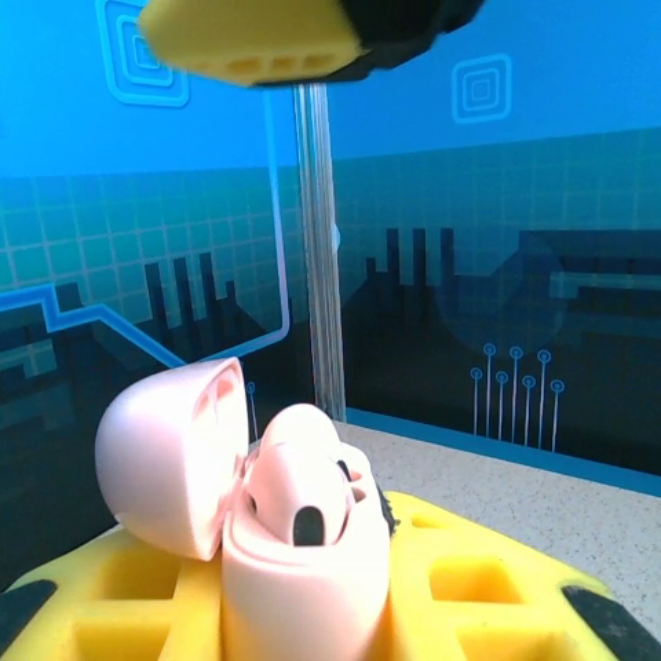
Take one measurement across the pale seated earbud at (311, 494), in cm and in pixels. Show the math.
True span ≈ 1.3 cm
Endpoints: (247, 494), (350, 494)
Apparent span = 350 - 247 = 103 px
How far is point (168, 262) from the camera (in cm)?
66.7
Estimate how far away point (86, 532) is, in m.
0.607
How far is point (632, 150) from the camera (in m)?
0.592
